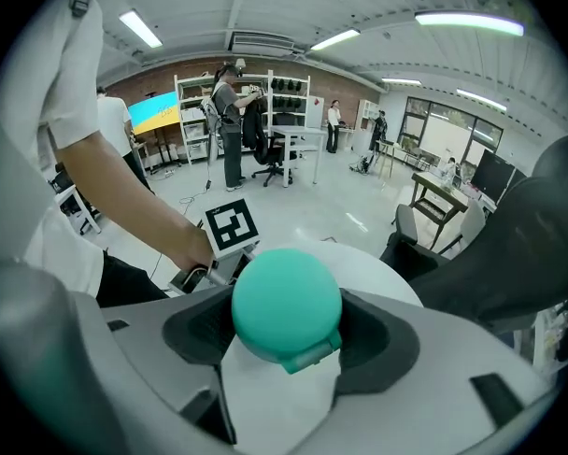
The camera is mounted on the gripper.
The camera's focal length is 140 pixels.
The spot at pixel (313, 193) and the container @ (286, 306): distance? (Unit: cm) Approx. 192.8 cm.
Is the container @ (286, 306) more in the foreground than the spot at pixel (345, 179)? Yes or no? Yes.
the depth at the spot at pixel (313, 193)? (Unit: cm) Approx. 187.7 cm.
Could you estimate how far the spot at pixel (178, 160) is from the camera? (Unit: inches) Approx. 116.4 in.
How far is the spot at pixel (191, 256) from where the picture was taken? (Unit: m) Approx. 0.166 m.
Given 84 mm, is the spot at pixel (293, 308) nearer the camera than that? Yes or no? Yes.
